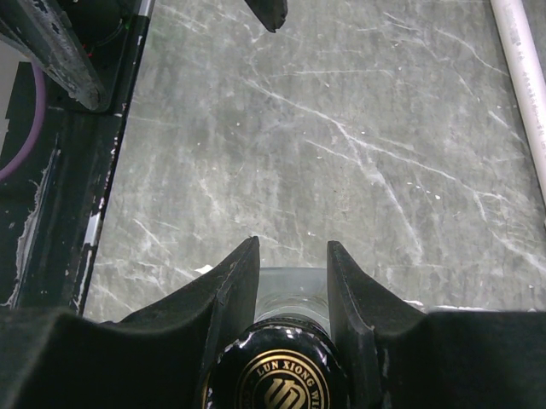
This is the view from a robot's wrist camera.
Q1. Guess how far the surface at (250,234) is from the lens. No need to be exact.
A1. ~36 centimeters

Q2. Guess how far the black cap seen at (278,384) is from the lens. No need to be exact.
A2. ~8 centimeters

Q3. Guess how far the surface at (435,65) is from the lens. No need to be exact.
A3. ~36 centimeters

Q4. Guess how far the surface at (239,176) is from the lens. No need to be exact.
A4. ~37 centimeters

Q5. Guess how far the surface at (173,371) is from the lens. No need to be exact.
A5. ~5 centimeters

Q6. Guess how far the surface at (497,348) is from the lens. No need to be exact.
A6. ~3 centimeters

